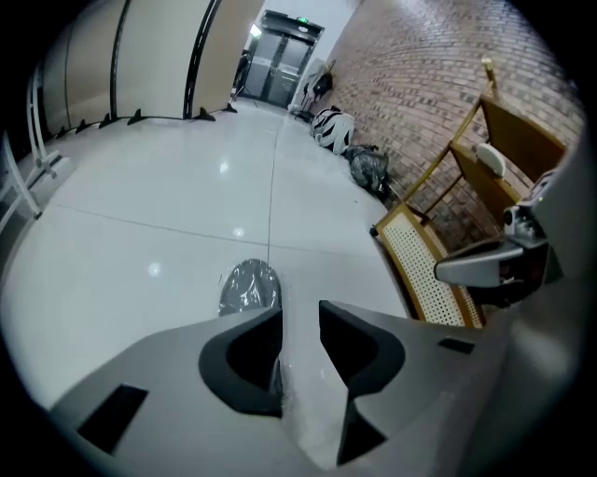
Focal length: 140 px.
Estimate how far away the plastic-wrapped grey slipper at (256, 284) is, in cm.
25.1
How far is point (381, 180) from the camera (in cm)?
82.6
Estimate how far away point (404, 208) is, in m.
0.415
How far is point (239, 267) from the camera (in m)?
0.248
